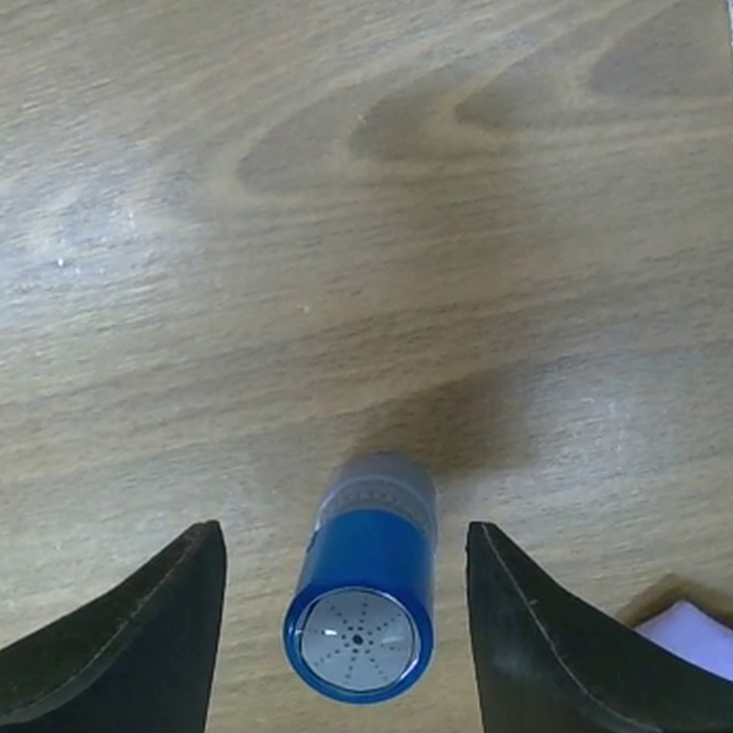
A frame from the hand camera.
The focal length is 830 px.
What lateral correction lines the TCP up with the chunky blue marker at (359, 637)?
Right: 0.003 meters
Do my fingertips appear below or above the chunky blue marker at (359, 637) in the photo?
Above
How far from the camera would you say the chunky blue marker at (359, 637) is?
0.147 meters
